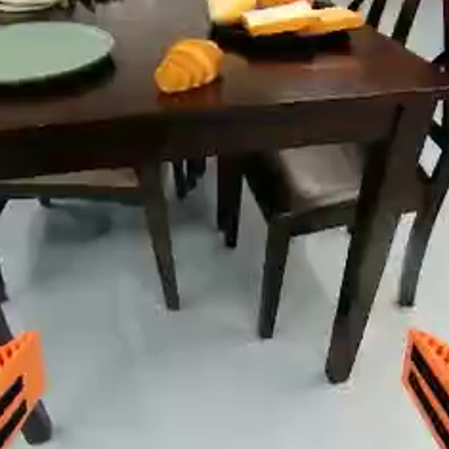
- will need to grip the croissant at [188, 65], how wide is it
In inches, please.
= 2.6
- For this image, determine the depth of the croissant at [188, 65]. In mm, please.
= 583
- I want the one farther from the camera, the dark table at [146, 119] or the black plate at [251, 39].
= black plate
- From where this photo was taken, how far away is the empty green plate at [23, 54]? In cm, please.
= 67.4
